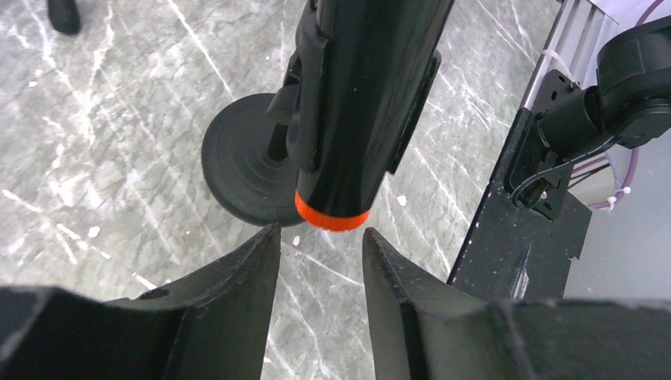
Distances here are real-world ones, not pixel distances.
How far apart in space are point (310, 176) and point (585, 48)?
53.6 centimetres

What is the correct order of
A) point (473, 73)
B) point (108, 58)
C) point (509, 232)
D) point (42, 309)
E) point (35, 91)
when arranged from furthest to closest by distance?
point (473, 73) → point (509, 232) → point (108, 58) → point (35, 91) → point (42, 309)

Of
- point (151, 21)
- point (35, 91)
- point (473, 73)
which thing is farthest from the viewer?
point (473, 73)

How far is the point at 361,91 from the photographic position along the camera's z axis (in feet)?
0.354

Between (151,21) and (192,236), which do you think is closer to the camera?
(192,236)

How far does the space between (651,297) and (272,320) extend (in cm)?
41.2

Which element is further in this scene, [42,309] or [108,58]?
[108,58]

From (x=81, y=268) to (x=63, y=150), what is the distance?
8.7 centimetres

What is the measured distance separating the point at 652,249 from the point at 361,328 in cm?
37.4

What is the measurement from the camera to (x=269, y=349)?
24.7 cm

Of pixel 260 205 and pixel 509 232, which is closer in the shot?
pixel 260 205

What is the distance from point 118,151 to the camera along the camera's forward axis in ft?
0.833

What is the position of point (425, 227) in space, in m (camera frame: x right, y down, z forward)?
(0.084, 0.033, 0.316)

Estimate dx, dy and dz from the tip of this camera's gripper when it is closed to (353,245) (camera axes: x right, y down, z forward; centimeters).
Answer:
(2.2, 2.8, 14.0)

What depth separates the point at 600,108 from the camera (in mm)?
318

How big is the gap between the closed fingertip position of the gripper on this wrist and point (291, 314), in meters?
0.135

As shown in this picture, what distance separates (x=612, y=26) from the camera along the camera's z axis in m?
0.517

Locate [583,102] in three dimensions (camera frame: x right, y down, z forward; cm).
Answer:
(24.5, -8.8, 33.3)

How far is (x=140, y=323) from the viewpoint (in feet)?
0.147

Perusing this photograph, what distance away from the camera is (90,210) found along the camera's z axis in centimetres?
23.7

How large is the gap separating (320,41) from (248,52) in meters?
0.238

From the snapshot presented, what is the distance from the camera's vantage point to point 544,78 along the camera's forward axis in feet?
1.406

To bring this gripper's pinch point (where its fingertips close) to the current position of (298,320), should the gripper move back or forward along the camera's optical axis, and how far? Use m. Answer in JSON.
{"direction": "forward", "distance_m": 0.109}

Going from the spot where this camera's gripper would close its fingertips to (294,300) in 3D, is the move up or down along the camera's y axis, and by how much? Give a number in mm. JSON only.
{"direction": "down", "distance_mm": 66}

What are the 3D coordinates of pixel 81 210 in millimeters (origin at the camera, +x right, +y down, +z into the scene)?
(-176, 13, 235)

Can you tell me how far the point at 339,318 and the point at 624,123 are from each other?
29.7 centimetres

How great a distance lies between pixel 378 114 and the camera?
0.113m
